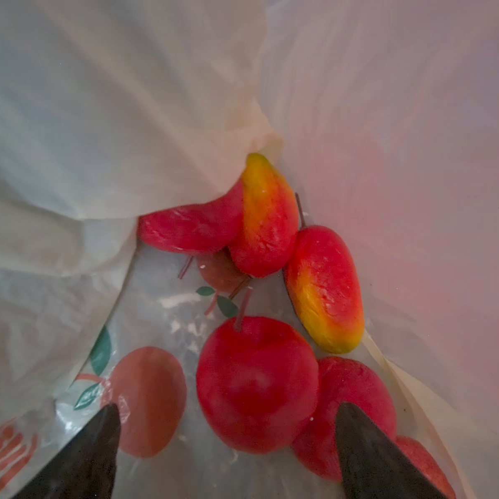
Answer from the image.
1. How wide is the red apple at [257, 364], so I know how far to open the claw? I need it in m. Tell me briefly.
For the red apple at [257, 364], the width is 0.06 m.
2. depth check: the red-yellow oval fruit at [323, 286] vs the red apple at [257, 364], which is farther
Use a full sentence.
Comparing the red apple at [257, 364] and the red-yellow oval fruit at [323, 286], the more distant object is the red-yellow oval fruit.
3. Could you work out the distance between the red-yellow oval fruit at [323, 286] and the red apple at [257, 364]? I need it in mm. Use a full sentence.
The red apple at [257, 364] lies at a distance from the red-yellow oval fruit at [323, 286] of about 75 mm.
